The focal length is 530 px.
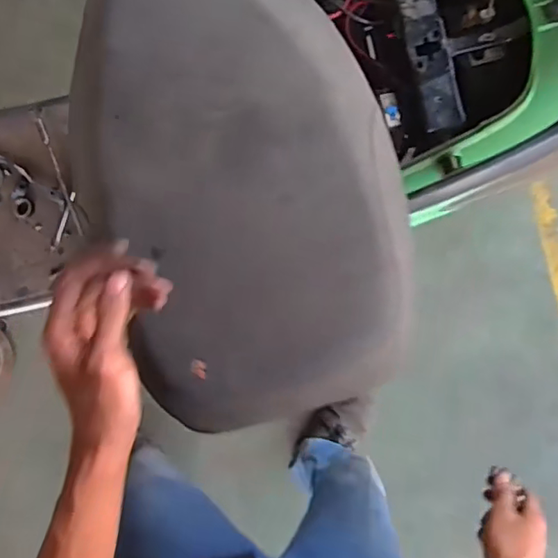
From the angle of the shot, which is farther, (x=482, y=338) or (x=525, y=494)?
(x=482, y=338)

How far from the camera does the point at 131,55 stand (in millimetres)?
551

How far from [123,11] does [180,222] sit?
270 mm

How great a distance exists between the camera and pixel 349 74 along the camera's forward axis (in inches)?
22.31

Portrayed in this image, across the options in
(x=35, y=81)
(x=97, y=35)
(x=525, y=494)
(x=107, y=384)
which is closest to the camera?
(x=107, y=384)

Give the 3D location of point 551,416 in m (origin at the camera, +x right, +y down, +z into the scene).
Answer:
(0.686, 0.346, 1.452)

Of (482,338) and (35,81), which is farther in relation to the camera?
(35,81)

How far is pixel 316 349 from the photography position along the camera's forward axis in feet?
1.432

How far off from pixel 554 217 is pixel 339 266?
1.221 m

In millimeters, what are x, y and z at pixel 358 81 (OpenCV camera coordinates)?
(85, -213, 571)

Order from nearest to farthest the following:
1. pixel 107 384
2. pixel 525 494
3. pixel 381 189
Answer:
pixel 107 384 < pixel 381 189 < pixel 525 494

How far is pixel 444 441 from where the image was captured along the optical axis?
137.7 cm

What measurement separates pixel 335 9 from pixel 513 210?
845mm

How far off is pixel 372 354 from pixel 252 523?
1.201 metres

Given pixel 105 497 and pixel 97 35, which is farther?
pixel 97 35

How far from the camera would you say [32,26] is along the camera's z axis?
1637 mm

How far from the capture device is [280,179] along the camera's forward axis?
49.1 centimetres

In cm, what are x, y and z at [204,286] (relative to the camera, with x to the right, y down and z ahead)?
(-6.6, 0.7, 46.4)

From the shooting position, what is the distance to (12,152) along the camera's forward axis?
1.061 meters

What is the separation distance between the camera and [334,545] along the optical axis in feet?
2.404

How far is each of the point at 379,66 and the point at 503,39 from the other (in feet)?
0.601

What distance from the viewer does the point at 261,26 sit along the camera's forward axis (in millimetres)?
555
